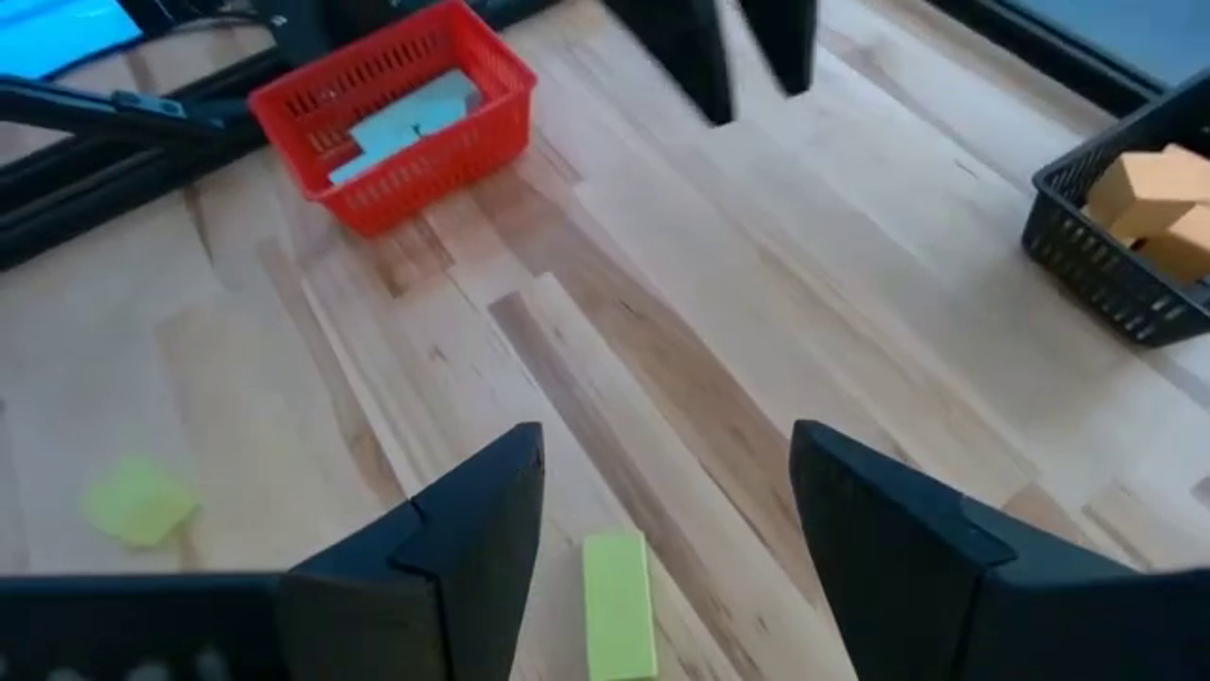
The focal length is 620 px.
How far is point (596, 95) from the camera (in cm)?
44.5
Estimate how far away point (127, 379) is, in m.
0.359
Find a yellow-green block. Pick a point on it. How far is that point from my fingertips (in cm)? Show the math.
Where the fingertips would meet: at (678, 448), depth ≈ 10.9 cm
Yellow-green block: at (615, 551), depth ≈ 28.4 cm
Ahead = object depth − fingertip depth = 28.4 − 10.9 = 17.5 cm
Right of the fingertips ≈ -1.2 cm
Down from the fingertips ≈ 7.7 cm
Distance = √(ahead² + right² + down²) = √(17.5² + (-1.2)² + 7.7²) = 19.2 cm
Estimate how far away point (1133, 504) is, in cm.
28.9
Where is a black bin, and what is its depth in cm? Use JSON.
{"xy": [1154, 309], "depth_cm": 30.1}
